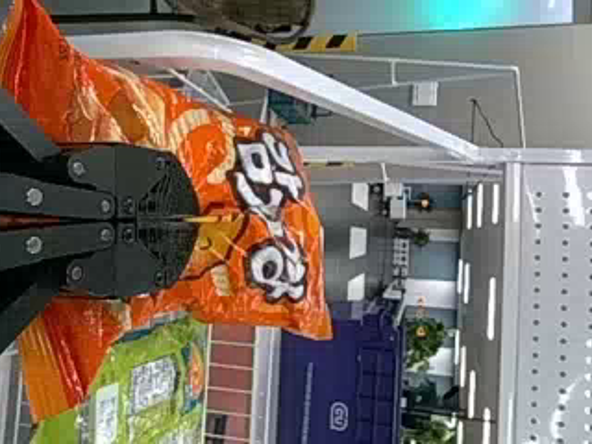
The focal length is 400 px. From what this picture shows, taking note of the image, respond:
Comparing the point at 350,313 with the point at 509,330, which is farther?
the point at 350,313

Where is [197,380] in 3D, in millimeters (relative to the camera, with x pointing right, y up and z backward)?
(-99, -161, -417)

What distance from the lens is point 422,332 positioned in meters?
7.37

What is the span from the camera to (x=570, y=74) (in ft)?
6.12

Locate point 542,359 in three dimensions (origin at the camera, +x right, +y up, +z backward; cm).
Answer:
(25.4, -14.2, -38.7)

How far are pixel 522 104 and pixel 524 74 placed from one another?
161 millimetres

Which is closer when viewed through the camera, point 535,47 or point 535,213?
point 535,213

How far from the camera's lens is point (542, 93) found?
1900 millimetres

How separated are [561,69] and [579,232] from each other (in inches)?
78.15

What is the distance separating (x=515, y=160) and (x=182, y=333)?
0.39m

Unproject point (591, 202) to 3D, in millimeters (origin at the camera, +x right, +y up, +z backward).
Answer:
(305, 20, -384)

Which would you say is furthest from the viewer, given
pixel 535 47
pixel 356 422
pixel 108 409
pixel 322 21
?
pixel 322 21

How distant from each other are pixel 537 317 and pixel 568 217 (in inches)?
4.30

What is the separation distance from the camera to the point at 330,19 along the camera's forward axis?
252.3 centimetres

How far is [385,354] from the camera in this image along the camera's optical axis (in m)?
1.01

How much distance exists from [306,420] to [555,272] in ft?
2.88

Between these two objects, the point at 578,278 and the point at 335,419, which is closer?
the point at 578,278

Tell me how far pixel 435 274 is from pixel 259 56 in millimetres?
8167

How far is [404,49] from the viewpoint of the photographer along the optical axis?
218.0 cm

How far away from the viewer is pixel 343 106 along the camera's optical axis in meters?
0.29

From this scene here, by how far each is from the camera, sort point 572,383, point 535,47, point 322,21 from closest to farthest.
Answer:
point 572,383 < point 535,47 < point 322,21

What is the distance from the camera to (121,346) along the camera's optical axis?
1.052ft

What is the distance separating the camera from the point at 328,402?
3.477ft
